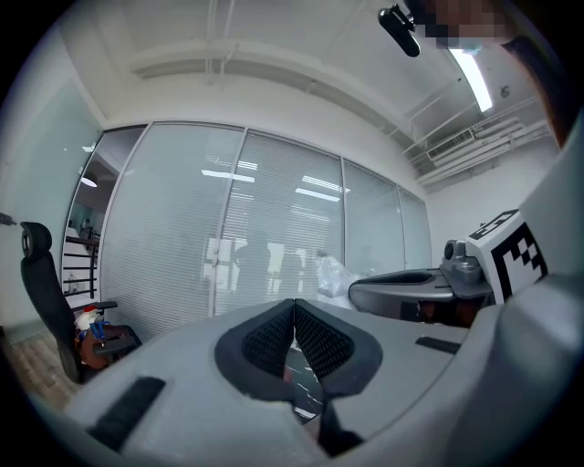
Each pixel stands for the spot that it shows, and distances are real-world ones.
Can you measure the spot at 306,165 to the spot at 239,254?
Measured point to point, the spot at 306,165 and the spot at 239,254 are 1.03 meters apart.
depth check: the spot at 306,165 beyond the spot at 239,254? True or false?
true
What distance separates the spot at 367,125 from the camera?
In this image, the depth of the spot at 367,125 is roughly 1.85 meters.
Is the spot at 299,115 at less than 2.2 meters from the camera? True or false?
true
